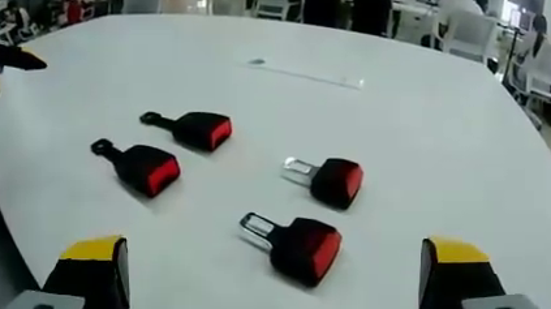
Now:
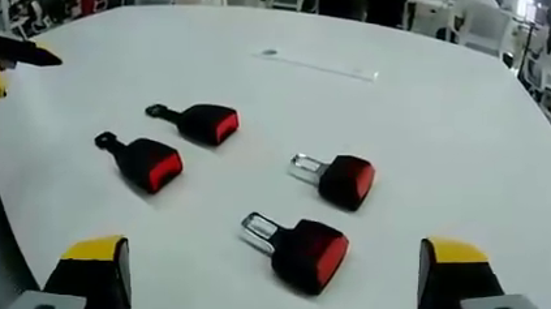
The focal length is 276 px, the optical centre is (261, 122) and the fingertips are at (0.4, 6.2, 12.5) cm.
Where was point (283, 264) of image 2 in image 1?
[281, 259]
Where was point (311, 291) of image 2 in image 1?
[309, 283]
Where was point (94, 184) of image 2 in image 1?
[91, 189]
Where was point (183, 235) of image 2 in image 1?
[182, 236]
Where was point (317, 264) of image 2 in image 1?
[313, 257]
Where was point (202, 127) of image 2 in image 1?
[197, 133]
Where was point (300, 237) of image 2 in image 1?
[296, 234]
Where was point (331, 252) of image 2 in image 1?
[325, 247]
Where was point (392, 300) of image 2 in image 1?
[388, 294]
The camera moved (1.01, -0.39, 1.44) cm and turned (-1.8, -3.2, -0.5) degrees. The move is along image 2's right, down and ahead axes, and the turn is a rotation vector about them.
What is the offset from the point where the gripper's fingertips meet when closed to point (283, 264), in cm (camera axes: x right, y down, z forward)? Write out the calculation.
Same point in image 1: (281, 259)
Lens distortion: significant, but it mostly cancels in the depth
Without the rotation = (281, 259) rotated by (1.8, 3.2, 0.5) degrees = (295, 249)
Parallax in y = 249 - 264 = -15 px
Pixels from centre = 249 - 122 = 127 px
Depth = (focal length * move down - pixels from centre * move ahead) / parallax = (276 * (-0.39) - 127 * 1.44) / (-15) = (-107.64 - 182.88) / (-15) = -290.52 / (-15) = 19.4 cm
Right of the camera ≈ 1.7 cm
Down from the camera ≈ 11.1 cm
From the fingertips = (right, down, depth) - fingertips = (1.7, 11.1, 19.4) - (0.4, 6.2, 12.5) = (1.3, 4.9, 6.9) cm
Between the fingers? no
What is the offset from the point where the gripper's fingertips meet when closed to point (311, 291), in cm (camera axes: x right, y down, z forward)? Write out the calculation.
Same point in image 1: (309, 283)
Lens distortion: too large to triangulate
Estimated depth ≈ 18.2 cm
Right of the camera ≈ 3.9 cm
Down from the camera ≈ 13.1 cm
From the fingertips = (right, down, depth) - fingertips = (3.9, 13.1, 18.2) - (0.4, 6.2, 12.5) = (3.5, 6.9, 5.7) cm
Between the fingers? no
